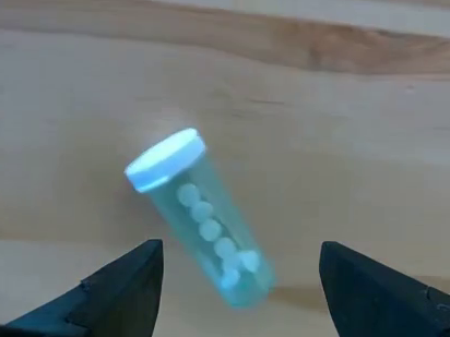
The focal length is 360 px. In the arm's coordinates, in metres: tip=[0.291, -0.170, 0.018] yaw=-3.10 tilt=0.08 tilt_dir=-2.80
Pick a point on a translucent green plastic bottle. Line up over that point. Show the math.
Translucent green plastic bottle: pixel (215, 232)
Spot straight below the gripper: (240, 231)
Error right in the picture ≈ -0.010 m
Error up in the picture ≈ 0.002 m
Picture right, in the arm's axes = (cos(yaw), sin(yaw)) = (cos(-3.10), sin(-3.10)) = (-0.999, -0.042)
Picture up, in the arm's axes = (-sin(yaw), cos(yaw)) = (0.042, -0.999)
Move = error right × picture right + error up × picture up = -0.010 × (-0.999, -0.042) + 0.002 × (0.042, -0.999) = (0.010, -0.002) m
Goal = tip + move = (0.291, -0.170) + (0.010, -0.002) = (0.301, -0.172) m
Length of the move = √(0.010² + (-0.002)²) = 0.010 m
Lined up to begin with (within 0.02 m)? 0.010 < 0.02, so yes
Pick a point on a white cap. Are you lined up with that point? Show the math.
White cap: pixel (176, 153)
Spot straight below the gripper: (240, 231)
Error right in the picture ≈ -0.022 m
Error up in the picture ≈ 0.031 m
Picture right, in the arm's axes = (cos(yaw), sin(yaw)) = (cos(-3.10), sin(-3.10)) = (-0.999, -0.042)
Picture up, in the arm's axes = (-sin(yaw), cos(yaw)) = (0.042, -0.999)
Move = error right × picture right + error up × picture up = -0.022 × (-0.999, -0.042) + 0.031 × (0.042, -0.999) = (0.023, -0.030) m
Goal = tip + move = (0.291, -0.170) + (0.023, -0.030) = (0.314, -0.200) m
Length of the move = √(0.023² + (-0.030)²) = 0.038 m
Lined up (within 0.02 m)? 0.038 ≥ 0.02, so no
